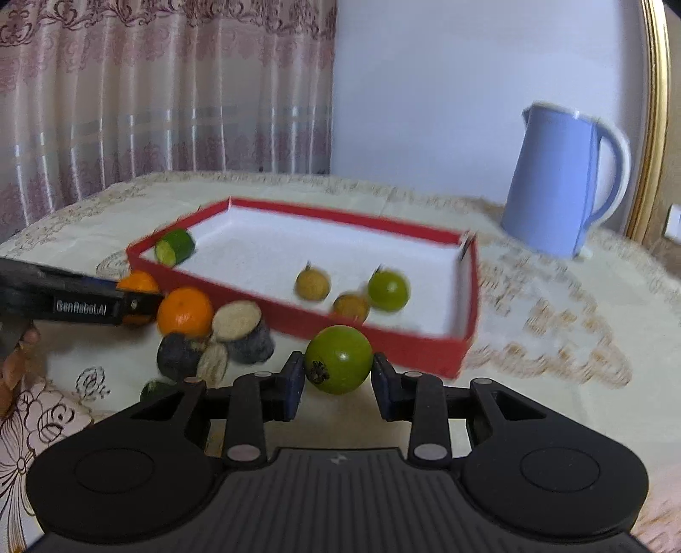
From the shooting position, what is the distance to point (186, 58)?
78.4cm

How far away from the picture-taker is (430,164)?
111.3cm

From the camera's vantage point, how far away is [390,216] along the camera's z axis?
488 millimetres

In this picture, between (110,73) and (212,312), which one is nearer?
(212,312)

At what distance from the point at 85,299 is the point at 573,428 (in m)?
0.212

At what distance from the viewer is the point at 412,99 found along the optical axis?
104.2 centimetres

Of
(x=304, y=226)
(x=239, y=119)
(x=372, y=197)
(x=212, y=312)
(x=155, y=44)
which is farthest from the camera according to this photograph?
(x=239, y=119)

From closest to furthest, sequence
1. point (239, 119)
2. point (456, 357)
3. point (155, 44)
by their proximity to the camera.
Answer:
point (456, 357) → point (155, 44) → point (239, 119)

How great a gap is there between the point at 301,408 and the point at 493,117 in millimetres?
1103

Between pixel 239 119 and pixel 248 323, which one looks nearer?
pixel 248 323

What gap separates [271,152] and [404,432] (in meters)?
1.259

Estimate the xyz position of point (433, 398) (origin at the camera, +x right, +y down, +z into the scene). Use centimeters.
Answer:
(2.6, 3.1, 7.9)

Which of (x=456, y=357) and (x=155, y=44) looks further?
(x=155, y=44)

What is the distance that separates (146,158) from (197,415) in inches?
42.02

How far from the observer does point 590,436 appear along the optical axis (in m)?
0.049

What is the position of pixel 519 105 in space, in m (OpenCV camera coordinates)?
(0.602, -0.586, 0.809)

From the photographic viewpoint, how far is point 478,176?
1.023m

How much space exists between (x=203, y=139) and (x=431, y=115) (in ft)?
2.735

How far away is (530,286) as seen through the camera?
31.8 cm

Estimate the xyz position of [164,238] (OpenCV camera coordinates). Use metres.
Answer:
(-0.180, -0.046, 0.294)

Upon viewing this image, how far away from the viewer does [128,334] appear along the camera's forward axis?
8.44 inches

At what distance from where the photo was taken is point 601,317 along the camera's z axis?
26.9 centimetres

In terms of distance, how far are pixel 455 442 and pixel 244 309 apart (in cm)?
15.5
